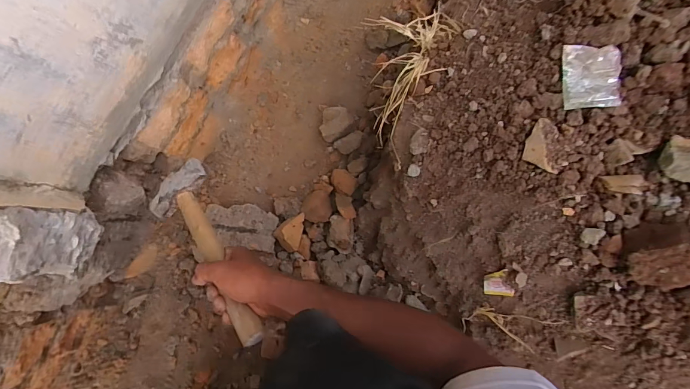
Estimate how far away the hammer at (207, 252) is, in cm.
50.7
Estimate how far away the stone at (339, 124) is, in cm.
70.8
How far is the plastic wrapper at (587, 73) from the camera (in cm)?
42.5
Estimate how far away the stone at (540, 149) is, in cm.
42.5
